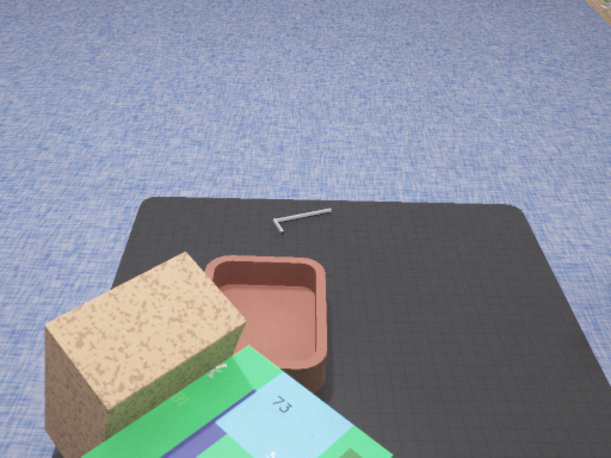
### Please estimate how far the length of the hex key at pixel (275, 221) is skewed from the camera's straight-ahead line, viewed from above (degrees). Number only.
66

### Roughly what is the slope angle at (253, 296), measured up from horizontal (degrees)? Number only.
0

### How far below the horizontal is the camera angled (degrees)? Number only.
35

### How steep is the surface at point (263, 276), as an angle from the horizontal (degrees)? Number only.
90

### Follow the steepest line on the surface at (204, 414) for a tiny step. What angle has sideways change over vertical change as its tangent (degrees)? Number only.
90

